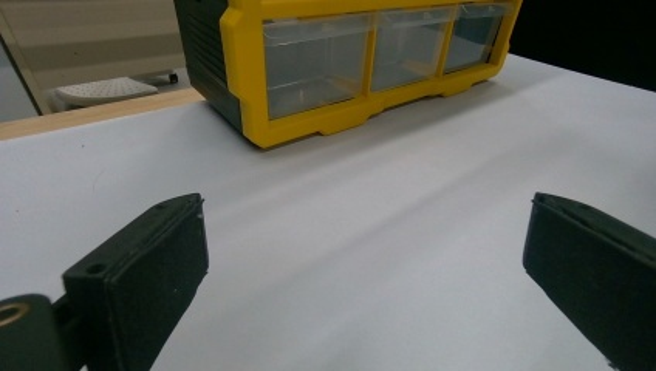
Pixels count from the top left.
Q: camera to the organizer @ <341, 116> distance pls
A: About 320 mm.
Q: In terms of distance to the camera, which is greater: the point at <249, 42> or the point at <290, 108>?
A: the point at <290, 108>
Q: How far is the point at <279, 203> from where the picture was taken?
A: It's about 240 mm away.
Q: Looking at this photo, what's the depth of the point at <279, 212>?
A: About 232 mm from the camera.
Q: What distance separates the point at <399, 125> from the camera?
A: Estimated at 347 mm.
